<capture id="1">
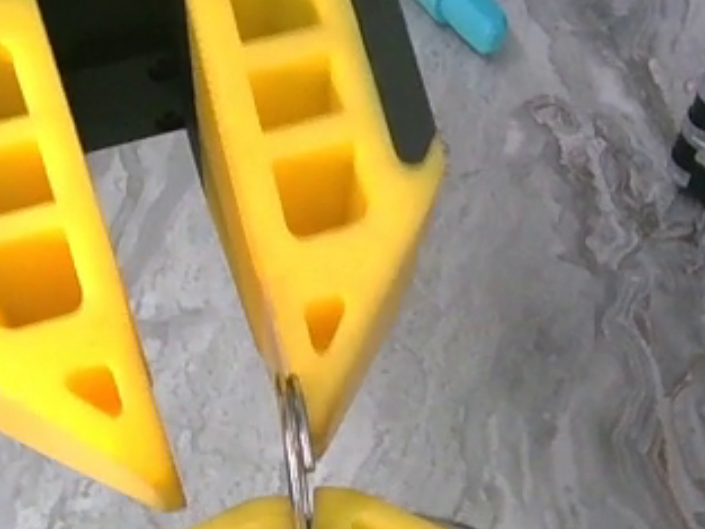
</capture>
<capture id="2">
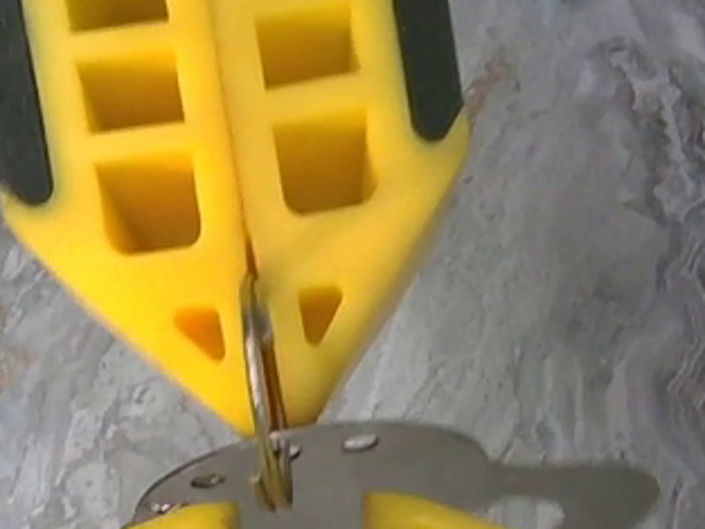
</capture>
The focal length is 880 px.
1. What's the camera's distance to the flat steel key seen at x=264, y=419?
approx. 92 millimetres
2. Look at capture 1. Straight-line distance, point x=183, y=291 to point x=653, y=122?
approx. 232 millimetres
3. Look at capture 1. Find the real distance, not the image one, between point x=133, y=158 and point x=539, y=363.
approx. 193 millimetres
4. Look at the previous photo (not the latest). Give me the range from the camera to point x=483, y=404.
approx. 320 millimetres
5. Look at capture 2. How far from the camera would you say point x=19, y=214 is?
approx. 89 millimetres
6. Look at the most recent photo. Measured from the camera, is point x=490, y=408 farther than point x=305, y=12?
yes
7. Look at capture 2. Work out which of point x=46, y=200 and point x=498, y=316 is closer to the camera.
point x=46, y=200
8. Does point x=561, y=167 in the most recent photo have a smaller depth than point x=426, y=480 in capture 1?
no
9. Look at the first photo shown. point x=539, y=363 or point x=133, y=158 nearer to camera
point x=539, y=363
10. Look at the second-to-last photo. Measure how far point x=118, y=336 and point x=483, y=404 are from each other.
approx. 238 millimetres
